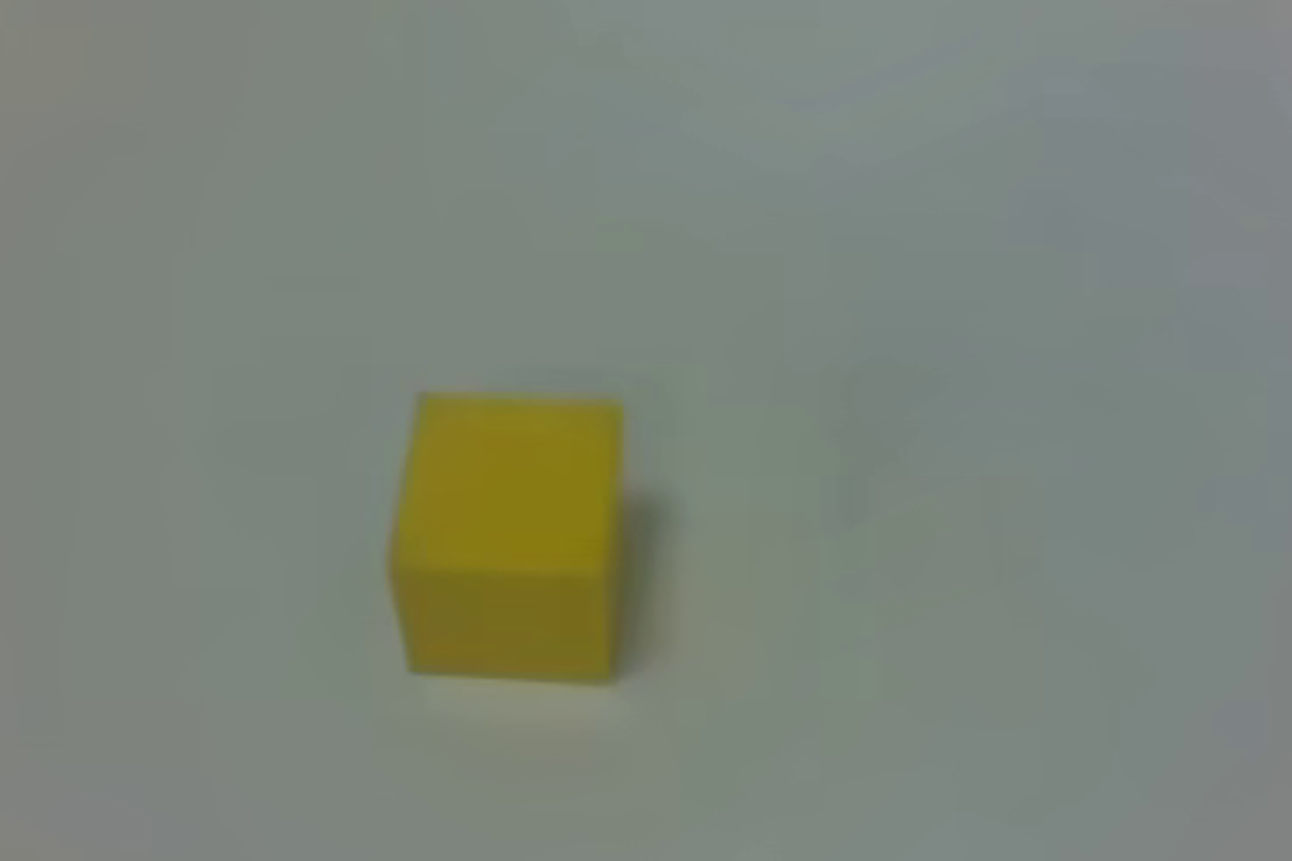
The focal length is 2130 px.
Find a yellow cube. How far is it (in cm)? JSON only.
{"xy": [512, 533], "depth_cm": 38.3}
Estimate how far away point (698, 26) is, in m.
0.523
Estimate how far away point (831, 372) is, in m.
0.453
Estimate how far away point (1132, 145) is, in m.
0.495
